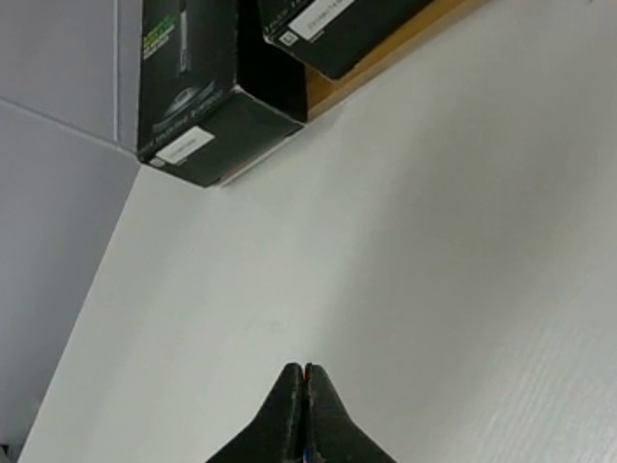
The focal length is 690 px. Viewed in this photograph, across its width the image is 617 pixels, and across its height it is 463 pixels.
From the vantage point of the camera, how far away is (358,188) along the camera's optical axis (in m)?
0.387

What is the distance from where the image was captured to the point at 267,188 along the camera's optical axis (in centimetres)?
44.6

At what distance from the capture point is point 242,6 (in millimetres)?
401

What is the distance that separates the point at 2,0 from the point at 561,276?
45.1 centimetres

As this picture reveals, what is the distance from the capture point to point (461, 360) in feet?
1.016

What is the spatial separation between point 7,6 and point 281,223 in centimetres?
28.2

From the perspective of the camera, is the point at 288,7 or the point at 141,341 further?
the point at 141,341

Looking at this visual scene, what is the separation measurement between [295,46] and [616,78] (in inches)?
6.36

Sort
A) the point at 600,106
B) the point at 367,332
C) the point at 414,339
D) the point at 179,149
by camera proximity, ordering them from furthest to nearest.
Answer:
the point at 179,149
the point at 367,332
the point at 414,339
the point at 600,106

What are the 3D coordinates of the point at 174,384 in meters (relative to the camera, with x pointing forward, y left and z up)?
(0.461, 0.091, -0.105)

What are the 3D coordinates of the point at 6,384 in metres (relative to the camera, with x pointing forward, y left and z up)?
(0.631, 0.283, -0.144)

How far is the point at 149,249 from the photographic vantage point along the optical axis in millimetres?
530

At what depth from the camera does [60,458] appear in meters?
0.548

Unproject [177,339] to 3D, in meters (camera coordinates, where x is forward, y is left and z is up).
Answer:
(0.474, 0.091, -0.075)

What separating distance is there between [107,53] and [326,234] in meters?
0.208

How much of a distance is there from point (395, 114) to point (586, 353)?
171 mm

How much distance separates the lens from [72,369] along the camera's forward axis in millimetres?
572

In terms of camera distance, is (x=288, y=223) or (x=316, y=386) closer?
(x=316, y=386)

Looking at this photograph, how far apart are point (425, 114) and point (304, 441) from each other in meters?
0.289

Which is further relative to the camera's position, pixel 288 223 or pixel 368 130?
pixel 288 223

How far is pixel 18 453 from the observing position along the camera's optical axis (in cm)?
65.2

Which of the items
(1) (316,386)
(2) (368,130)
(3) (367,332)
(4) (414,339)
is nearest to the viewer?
(1) (316,386)

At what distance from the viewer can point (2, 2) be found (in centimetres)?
52.3
